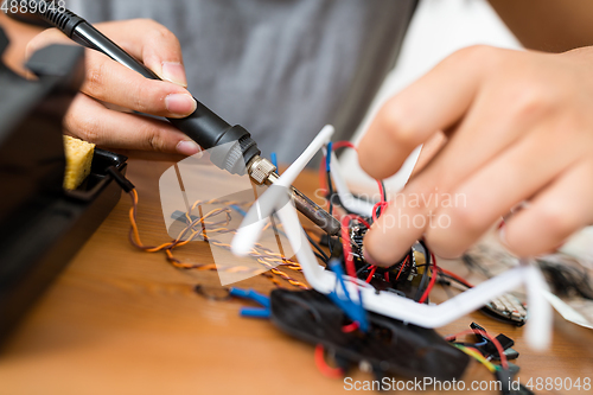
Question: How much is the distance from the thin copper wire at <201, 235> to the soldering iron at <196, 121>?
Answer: Best guess: 0.065m.

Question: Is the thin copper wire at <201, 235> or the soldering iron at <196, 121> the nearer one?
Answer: The thin copper wire is the nearer one.

